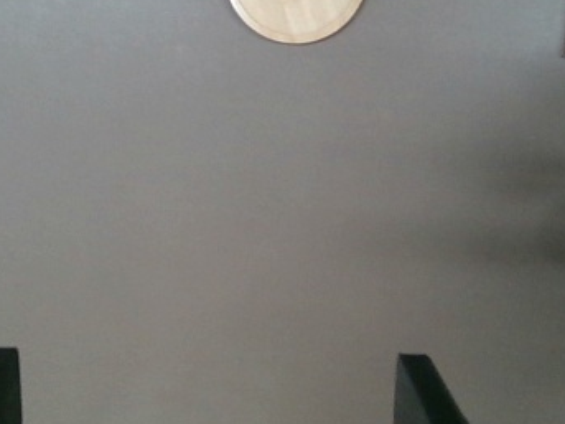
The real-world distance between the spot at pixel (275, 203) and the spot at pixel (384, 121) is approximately 13.6 centimeters.
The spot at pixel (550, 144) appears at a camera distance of 63.3 centimeters.
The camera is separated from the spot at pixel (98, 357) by 69.9 centimeters.
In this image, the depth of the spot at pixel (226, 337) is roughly 69.0 centimeters.
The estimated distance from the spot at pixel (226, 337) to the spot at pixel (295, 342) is 7.3 centimeters.
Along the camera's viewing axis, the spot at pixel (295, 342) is 69.0 centimeters out.
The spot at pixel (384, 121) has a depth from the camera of 63.1 centimeters.
